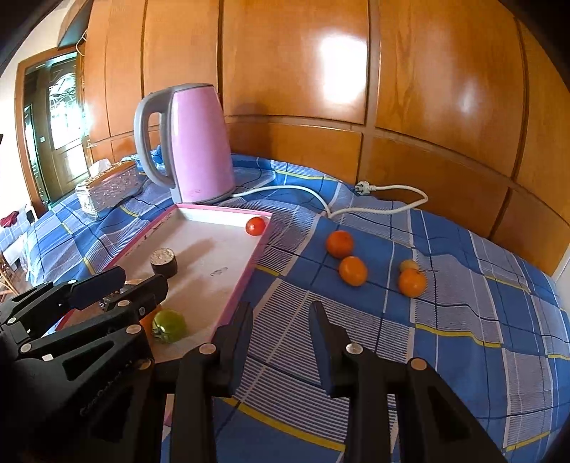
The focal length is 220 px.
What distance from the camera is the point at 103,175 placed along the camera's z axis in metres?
0.388

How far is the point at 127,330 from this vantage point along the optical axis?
70 mm

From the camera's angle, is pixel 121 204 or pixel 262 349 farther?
pixel 121 204

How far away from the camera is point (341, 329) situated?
9.2cm

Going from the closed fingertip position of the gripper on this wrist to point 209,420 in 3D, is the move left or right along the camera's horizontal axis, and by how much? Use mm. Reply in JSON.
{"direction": "left", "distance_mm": 22}

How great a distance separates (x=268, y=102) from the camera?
0.445 m

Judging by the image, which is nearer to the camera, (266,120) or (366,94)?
(366,94)

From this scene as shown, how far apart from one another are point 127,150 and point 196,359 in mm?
1073

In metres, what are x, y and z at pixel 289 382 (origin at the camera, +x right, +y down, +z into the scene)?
(0.008, 0.118, 0.167)

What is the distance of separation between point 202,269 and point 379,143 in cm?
42.8

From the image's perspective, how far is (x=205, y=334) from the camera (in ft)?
0.647

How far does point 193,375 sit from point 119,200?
57.1 centimetres

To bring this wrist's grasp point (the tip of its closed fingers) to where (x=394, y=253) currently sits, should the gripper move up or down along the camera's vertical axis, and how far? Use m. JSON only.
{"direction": "up", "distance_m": 0.028}

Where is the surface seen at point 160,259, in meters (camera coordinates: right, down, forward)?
(-0.149, 0.014, 0.245)

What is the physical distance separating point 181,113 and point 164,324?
335 millimetres

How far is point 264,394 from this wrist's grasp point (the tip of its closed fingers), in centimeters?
9.3

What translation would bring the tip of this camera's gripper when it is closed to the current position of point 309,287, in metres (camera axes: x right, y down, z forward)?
(0.034, 0.011, 0.132)

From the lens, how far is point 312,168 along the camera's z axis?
499 millimetres

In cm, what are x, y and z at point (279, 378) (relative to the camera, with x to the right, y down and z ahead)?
(-0.1, 11.5, 17.0)

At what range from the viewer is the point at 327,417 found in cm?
13.9

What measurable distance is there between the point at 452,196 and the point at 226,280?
0.502 metres

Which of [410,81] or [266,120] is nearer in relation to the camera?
[410,81]

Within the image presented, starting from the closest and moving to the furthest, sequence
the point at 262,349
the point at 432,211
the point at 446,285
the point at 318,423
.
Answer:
1. the point at 318,423
2. the point at 262,349
3. the point at 446,285
4. the point at 432,211

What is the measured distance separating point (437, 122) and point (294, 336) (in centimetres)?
48.3

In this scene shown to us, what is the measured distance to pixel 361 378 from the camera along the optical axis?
6.0 cm

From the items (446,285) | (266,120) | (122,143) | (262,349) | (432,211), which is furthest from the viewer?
(122,143)

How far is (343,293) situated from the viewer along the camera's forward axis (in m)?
0.255
